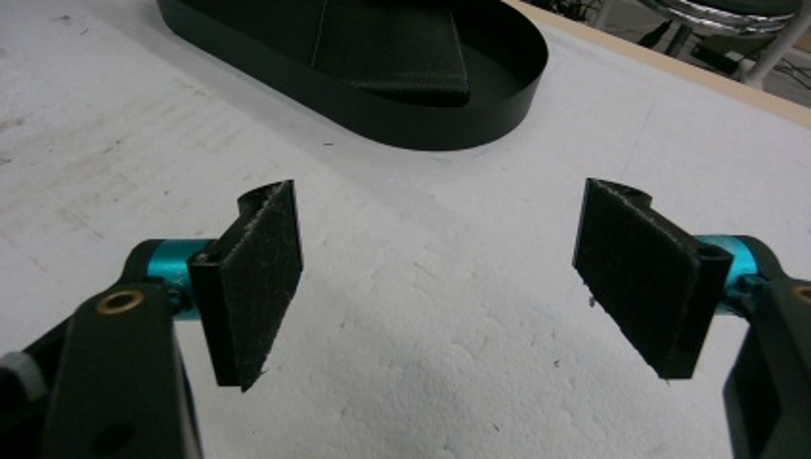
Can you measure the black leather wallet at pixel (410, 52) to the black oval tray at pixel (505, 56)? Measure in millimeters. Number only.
78
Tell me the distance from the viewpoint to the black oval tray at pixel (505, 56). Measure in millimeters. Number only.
300
